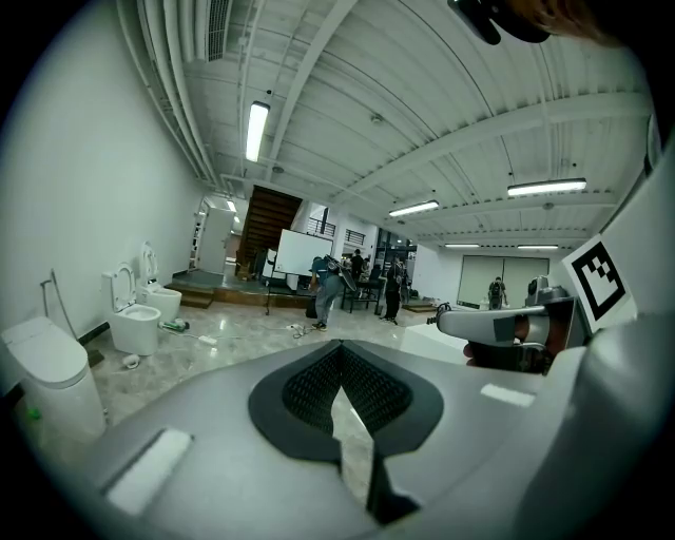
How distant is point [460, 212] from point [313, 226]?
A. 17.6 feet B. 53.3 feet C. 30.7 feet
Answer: A
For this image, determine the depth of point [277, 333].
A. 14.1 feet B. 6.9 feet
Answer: B
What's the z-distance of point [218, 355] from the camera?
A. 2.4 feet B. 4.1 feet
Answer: B
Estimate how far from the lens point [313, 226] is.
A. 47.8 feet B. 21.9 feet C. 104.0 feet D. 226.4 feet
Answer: B
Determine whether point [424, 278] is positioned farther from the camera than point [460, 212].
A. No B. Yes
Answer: B
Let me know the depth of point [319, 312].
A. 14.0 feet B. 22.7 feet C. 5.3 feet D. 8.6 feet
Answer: D
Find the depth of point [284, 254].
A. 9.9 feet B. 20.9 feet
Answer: A
